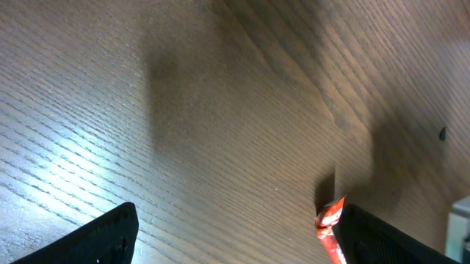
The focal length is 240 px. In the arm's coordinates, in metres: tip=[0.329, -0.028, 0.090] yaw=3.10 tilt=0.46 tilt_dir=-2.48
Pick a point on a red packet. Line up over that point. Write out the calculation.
Red packet: pixel (328, 216)
Where the gripper would land: (190, 154)
Offset right in the picture ≈ 0.131 m
Offset up in the picture ≈ -0.070 m
Picture right, in the arm's axes = (cos(yaw), sin(yaw)) = (cos(3.10), sin(3.10)) = (-0.999, 0.042)
Picture up, in the arm's axes = (-sin(yaw), cos(yaw)) = (-0.042, -0.999)
Move = offset right × picture right + offset up × picture up = 0.131 × (-0.999, 0.042) + (-0.070) × (-0.042, -0.999) = (-0.128, 0.075) m
New position = tip + move = (0.329, -0.028) + (-0.128, 0.075) = (0.201, 0.047) m
Length of the move = √((-0.128)² + 0.075²) = 0.148 m
Lined up before the move (within 0.02 m)? 0.148 ≥ 0.02, so no
